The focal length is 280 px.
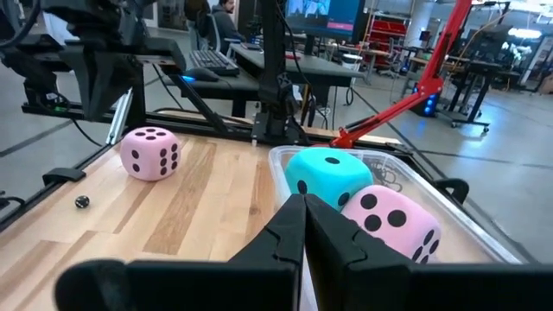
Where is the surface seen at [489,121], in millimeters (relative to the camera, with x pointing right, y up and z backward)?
(3600, 592, -4729)

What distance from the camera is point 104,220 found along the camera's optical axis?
414 mm

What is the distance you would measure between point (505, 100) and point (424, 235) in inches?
283.19

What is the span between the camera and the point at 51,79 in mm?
699

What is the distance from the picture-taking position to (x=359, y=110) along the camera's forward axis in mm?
3967

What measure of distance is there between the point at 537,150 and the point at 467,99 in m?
1.096

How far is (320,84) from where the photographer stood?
3.842ft

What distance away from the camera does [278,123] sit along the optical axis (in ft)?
2.414

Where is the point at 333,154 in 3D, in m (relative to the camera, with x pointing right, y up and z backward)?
(0.068, 0.003, -0.342)

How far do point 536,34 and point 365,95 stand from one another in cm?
314.2

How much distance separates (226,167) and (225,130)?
15.6 centimetres

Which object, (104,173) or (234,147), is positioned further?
(234,147)

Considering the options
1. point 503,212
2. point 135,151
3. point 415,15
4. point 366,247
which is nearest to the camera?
point 366,247

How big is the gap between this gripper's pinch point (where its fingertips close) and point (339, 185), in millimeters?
194

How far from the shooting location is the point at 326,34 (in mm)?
1033

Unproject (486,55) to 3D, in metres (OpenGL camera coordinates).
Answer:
(2.756, 1.321, -3.664)

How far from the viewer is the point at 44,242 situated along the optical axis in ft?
1.193

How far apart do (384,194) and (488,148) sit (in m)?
4.236

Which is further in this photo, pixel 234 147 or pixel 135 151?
pixel 234 147

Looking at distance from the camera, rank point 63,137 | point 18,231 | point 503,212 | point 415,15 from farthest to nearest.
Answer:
point 415,15
point 63,137
point 503,212
point 18,231

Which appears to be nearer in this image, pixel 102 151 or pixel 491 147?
pixel 102 151

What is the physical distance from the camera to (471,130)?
13.849 ft

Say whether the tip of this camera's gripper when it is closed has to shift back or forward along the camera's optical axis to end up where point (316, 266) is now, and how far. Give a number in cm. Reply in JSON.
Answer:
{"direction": "back", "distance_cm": 2.5}

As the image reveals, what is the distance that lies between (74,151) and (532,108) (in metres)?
7.335

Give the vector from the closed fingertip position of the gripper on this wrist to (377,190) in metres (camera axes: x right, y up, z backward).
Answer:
(0.092, -0.017, -0.180)

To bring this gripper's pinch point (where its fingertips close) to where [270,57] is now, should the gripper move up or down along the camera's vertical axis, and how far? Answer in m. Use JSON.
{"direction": "up", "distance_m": 0.244}

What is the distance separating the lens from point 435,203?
316 millimetres
